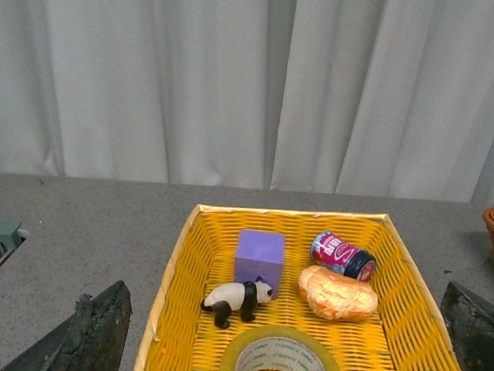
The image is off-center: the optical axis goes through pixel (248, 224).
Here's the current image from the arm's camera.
**Question:** What move, in millimetres along the camera axes (x forward, y left, z up), would bring the gripper's fingertips exactly to the golden-brown bread roll?
**Answer:** [322, -88, -63]

